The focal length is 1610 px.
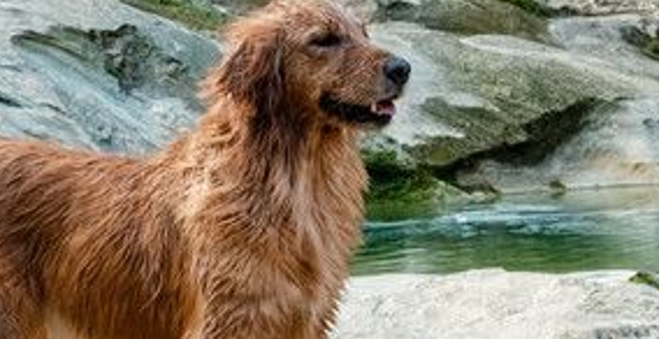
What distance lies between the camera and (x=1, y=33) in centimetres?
2253

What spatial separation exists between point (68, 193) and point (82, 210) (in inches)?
3.1

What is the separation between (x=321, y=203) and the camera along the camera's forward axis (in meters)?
4.23

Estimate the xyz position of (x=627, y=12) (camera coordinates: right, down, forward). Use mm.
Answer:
(6158, -3234, 32940)

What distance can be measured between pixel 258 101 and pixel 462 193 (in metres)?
19.6

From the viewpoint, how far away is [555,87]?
84.3 ft

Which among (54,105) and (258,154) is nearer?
(258,154)

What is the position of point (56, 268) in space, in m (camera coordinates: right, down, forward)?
(-0.73, 0.26, 4.40)

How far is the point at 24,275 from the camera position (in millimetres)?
4418

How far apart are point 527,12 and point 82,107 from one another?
12754mm

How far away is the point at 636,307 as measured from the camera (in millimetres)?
6825

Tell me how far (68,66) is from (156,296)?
18998 mm

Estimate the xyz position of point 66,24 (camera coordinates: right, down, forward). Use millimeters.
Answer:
(-3812, -2107, 23590)

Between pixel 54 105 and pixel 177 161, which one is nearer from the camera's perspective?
pixel 177 161

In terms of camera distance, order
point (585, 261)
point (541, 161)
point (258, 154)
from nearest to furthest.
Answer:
point (258, 154)
point (585, 261)
point (541, 161)

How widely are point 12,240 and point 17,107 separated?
16595 mm

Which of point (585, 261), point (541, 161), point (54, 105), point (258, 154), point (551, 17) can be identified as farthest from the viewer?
point (551, 17)

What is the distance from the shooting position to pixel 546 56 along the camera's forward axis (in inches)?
1074

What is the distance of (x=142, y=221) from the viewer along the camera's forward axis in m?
4.31

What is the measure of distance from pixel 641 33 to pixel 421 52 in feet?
21.9

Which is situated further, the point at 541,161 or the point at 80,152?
the point at 541,161

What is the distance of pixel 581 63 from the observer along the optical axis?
27.4m

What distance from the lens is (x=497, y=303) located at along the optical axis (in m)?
7.36
